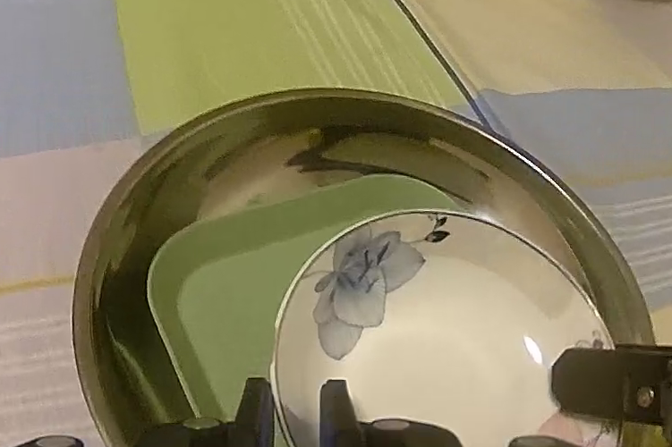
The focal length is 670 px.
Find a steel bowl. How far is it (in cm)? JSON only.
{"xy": [275, 147], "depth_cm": 27.0}
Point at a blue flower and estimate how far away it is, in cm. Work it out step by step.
Position in the image: (370, 264)
Edge pixels: (318, 338), (396, 230)
Span in pixels = sqrt((396 - 318)^2 + (338 - 230)^2) = 133 px
Actual span ≈ 3.8 cm
Distance from the camera = focal length * actual span / span in pixels = 670 * 3.8 / 133 = 19.1 cm
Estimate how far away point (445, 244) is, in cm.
19.3
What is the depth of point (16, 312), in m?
0.232
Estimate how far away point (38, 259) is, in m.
0.247
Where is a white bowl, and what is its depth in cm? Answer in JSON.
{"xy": [444, 320], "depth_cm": 19.1}
